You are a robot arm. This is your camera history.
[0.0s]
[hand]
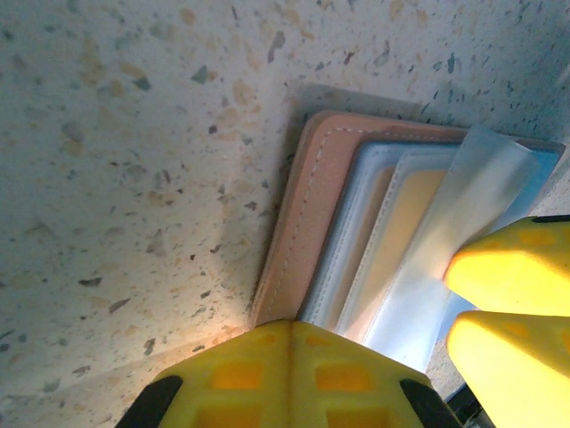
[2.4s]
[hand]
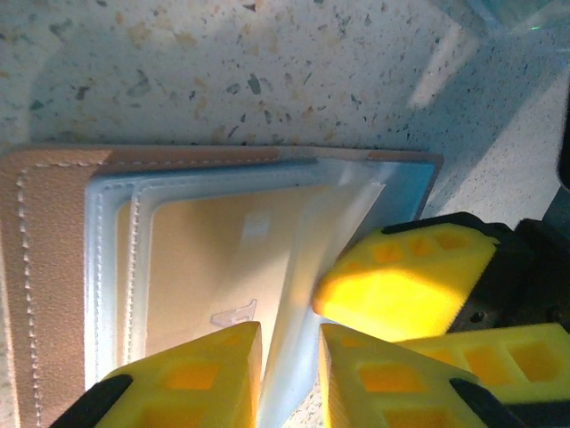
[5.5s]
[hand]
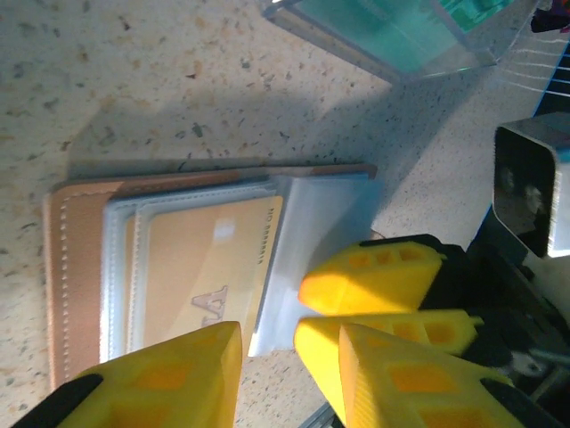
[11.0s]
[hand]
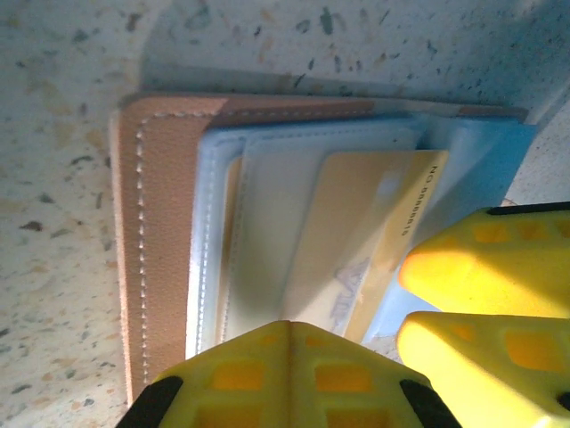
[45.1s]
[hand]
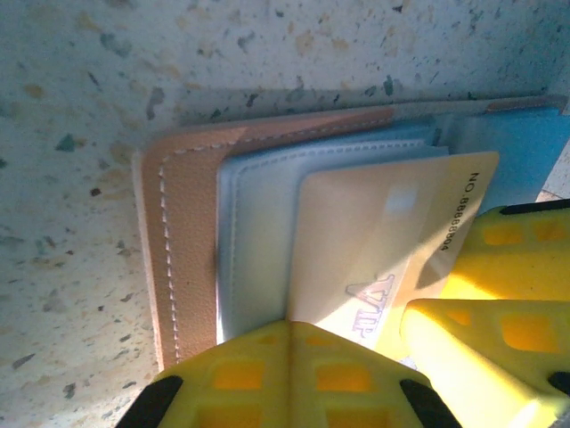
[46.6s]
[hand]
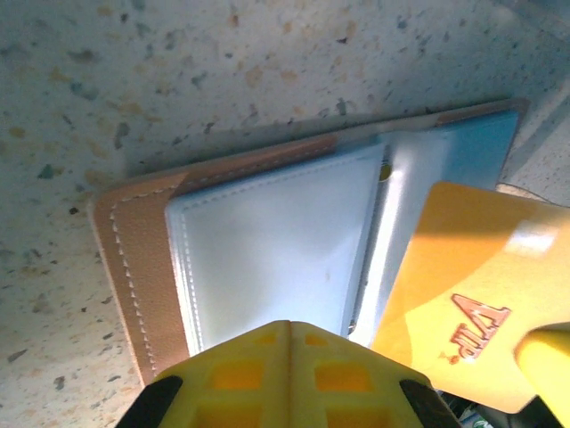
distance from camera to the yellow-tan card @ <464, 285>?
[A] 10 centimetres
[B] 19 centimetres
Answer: A
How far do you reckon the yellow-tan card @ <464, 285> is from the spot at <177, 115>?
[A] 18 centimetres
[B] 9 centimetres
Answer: B
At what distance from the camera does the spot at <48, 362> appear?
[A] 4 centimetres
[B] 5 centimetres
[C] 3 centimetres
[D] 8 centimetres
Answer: D
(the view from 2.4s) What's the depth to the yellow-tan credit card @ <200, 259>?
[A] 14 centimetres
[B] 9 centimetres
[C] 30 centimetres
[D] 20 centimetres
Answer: B
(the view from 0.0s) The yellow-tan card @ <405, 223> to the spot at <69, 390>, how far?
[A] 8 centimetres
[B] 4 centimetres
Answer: A
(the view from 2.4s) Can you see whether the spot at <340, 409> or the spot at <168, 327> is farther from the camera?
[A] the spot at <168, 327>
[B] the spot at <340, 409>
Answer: A
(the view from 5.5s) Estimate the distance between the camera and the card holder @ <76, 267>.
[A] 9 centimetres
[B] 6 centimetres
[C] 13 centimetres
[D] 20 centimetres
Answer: A
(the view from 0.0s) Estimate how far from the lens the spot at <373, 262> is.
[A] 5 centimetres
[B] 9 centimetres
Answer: B
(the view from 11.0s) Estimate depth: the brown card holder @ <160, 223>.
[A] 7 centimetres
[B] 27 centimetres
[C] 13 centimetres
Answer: A
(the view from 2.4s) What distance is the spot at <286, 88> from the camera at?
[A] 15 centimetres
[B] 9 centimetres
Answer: B
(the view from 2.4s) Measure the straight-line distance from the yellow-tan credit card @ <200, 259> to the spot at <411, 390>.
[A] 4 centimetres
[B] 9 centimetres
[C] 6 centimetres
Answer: C
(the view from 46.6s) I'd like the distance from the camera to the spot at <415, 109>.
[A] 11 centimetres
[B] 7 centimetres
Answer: A
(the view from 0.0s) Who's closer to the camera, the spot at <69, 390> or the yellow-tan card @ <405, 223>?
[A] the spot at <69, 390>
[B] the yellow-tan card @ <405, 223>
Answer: A
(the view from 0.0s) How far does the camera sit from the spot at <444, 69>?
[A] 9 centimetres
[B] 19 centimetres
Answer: A
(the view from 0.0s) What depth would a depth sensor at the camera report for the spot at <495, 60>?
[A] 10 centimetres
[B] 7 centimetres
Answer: A
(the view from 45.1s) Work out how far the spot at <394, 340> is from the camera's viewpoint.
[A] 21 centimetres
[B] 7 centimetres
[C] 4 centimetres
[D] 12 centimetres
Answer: D
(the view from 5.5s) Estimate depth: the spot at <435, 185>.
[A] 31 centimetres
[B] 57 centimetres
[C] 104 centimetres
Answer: A
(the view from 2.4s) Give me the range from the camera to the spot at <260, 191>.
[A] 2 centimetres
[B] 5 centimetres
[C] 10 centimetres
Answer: C
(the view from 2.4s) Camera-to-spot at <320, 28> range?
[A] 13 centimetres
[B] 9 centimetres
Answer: B
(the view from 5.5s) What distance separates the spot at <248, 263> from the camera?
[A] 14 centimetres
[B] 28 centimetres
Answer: A
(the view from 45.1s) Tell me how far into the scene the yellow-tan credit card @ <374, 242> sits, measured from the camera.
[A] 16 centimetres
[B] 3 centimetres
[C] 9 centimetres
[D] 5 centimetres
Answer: C
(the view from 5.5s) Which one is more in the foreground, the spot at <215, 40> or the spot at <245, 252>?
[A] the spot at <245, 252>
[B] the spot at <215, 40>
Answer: B
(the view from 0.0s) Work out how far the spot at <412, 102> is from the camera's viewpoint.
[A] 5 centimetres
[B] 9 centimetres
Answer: B
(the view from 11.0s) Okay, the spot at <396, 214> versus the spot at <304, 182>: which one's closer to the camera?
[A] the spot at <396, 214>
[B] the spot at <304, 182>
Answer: B
